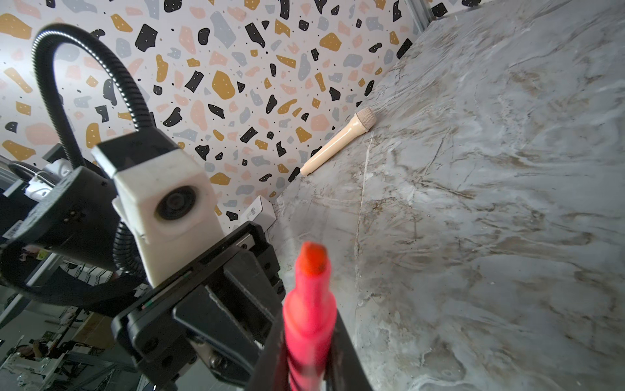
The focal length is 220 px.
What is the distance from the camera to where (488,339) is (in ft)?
0.65

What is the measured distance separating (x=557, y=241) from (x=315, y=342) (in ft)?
0.88

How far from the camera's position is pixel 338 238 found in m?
0.40

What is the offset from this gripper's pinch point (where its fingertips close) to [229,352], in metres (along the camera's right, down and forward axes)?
(-0.038, 0.020, 0.010)

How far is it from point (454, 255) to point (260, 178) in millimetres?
578

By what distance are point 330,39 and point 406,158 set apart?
428 millimetres

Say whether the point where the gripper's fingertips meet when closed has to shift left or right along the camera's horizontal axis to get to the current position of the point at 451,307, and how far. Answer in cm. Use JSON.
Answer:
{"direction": "right", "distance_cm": 15.0}

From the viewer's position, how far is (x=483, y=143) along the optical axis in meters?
0.30

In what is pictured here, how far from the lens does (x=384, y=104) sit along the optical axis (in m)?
0.54

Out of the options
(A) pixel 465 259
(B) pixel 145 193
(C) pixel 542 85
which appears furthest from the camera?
(C) pixel 542 85

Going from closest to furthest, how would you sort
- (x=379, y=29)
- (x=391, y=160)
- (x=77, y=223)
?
1. (x=77, y=223)
2. (x=391, y=160)
3. (x=379, y=29)

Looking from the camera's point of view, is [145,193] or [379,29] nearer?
[145,193]

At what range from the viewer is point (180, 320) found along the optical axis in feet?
0.37

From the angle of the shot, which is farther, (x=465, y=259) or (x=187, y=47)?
(x=187, y=47)

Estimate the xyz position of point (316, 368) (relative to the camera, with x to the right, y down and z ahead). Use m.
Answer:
(0.003, 0.051, 0.069)

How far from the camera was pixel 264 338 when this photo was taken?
146mm

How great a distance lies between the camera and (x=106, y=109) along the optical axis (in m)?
0.55

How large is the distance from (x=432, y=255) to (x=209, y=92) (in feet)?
2.04

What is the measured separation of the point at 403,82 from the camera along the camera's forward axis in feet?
1.76

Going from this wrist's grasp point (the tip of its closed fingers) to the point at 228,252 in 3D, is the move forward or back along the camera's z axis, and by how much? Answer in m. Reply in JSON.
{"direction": "forward", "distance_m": 0.052}

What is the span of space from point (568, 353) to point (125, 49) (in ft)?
2.75

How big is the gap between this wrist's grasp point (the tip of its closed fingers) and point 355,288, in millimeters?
248

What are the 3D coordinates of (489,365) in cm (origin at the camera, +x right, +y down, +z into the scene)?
(15.7, 13.8, 19.0)

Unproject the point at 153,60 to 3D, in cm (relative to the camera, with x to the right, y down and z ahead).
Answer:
(-37.9, -30.6, 53.7)

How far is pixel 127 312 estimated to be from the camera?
122mm

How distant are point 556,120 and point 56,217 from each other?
1.559 feet

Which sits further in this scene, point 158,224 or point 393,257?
point 393,257
